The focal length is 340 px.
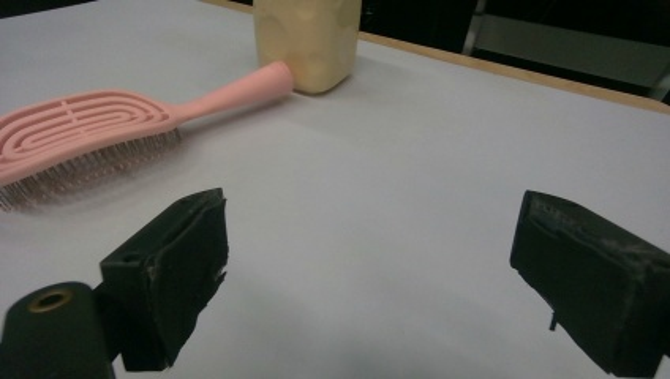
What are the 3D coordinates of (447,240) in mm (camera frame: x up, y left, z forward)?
(-31, -68, 207)

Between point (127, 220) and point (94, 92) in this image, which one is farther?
point (94, 92)

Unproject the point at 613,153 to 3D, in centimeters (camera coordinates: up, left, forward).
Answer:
(3.0, -23.5, 28.7)

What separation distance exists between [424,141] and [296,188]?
12.0 centimetres

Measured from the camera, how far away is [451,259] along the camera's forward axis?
19.6 centimetres

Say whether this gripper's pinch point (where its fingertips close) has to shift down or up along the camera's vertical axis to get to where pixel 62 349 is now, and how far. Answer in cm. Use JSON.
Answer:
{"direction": "down", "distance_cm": 1.7}

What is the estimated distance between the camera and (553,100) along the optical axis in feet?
1.179

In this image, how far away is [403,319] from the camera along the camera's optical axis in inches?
6.59

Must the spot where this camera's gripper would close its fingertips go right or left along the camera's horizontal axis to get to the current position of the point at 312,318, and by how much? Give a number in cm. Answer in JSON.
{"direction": "left", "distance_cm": 2.0}

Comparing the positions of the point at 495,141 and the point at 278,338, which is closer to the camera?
the point at 278,338

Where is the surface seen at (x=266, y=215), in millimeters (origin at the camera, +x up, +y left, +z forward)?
(-17, 43, 215)

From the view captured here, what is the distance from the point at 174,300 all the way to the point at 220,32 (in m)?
0.479

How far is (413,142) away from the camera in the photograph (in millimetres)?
285

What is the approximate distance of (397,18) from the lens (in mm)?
1680

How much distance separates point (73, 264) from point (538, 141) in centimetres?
34.5

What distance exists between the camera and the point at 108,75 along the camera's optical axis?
35.0 centimetres

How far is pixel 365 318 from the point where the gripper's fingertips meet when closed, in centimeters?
7.9

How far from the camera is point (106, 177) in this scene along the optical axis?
9.21 inches

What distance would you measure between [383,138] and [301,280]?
152 millimetres

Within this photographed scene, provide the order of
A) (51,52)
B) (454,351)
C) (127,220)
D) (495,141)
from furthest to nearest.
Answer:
1. (51,52)
2. (495,141)
3. (127,220)
4. (454,351)

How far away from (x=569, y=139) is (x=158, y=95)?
0.378m

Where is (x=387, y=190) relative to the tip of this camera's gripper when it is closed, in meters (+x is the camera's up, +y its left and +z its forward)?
(0.006, -0.028, 0.126)

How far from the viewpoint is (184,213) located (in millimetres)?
77

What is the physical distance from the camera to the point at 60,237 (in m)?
0.195

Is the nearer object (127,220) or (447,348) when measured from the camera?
(447,348)

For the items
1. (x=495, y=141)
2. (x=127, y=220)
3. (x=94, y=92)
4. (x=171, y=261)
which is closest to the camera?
(x=171, y=261)

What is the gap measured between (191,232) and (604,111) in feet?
1.370
